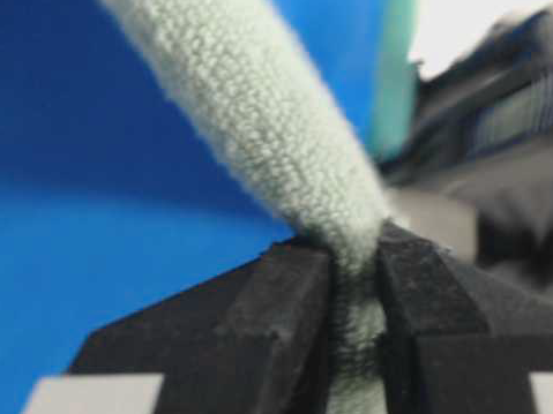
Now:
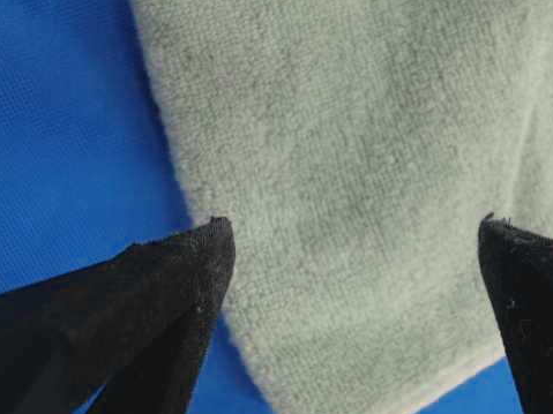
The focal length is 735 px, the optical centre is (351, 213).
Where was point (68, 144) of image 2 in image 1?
out of view
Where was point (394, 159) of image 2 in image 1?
out of view
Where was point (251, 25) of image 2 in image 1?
out of view
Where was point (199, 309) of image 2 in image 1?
on the gripper
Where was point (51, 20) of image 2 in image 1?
out of view
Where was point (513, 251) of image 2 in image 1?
on the gripper
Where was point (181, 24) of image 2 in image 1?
out of view
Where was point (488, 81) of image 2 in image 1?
out of view
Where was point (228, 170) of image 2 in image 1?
out of view
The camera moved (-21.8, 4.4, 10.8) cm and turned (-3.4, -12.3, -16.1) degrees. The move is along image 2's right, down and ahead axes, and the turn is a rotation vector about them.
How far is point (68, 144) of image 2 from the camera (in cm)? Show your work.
In image 1: out of view, so can't triangulate
Depth ≈ 21.4 cm
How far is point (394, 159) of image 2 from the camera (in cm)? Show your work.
In image 1: out of view, so can't triangulate
Depth ≈ 23.8 cm
